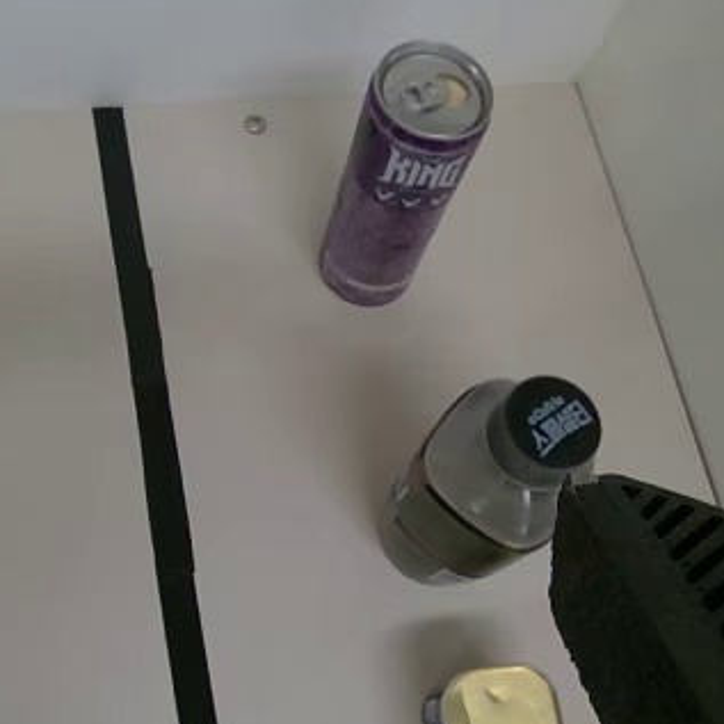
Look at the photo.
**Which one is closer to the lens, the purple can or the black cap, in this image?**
the black cap

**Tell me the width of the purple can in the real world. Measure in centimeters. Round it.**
5cm

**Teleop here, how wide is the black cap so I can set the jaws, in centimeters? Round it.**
4cm

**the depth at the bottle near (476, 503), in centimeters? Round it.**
36cm

